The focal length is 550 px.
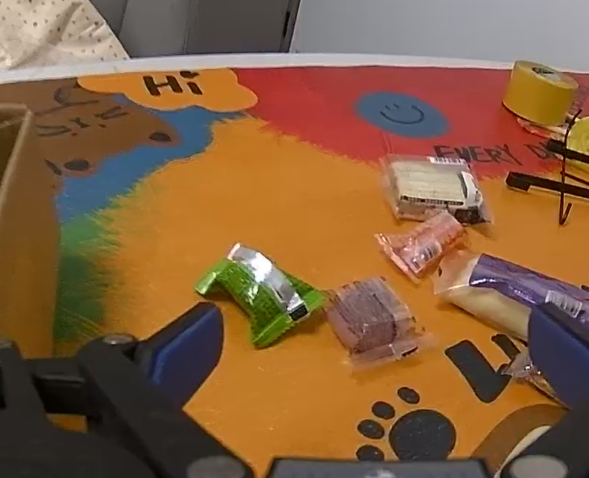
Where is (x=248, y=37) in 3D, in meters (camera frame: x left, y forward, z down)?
(0.197, 2.086, -0.790)

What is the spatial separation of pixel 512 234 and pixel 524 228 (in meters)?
0.016

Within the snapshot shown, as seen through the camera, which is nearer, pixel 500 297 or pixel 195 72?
pixel 500 297

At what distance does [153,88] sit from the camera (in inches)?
18.99

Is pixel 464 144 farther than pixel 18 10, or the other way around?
pixel 18 10

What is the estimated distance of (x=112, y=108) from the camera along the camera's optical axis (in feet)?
1.461

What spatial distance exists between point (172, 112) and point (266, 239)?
0.170m

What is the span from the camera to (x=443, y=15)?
4.209 ft

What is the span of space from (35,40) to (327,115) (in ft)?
2.095

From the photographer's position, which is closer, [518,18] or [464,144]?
[464,144]

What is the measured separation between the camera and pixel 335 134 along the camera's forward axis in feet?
1.555

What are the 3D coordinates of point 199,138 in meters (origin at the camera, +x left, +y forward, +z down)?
(0.077, 0.433, -0.078)

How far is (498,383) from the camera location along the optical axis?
0.292 metres

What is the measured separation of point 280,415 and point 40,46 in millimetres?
841

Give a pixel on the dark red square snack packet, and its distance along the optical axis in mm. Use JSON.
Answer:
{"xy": [373, 321], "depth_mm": 280}

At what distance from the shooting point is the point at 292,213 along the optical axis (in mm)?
380

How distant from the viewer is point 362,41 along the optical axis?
65.30 inches

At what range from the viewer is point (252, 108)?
48.5 centimetres
